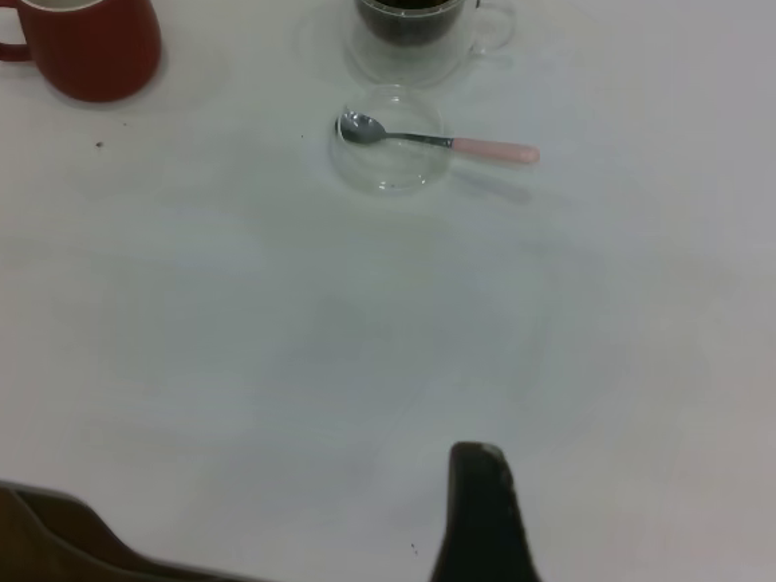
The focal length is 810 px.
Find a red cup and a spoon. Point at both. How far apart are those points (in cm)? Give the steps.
Red cup: pixel (81, 0), depth ≈ 58.8 cm
Spoon: pixel (361, 129), depth ≈ 60.0 cm
Gap in the image plane ≈ 21.9 cm
Depth gap = 60.0 − 58.8 = 1.2 cm
Straight-line distance = √(gap in the image plane² + depth gap²) = √(21.9² + 1.2²) = 21.9 cm
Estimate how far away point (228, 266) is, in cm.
55.3
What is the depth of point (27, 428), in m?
0.50
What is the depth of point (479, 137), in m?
0.60
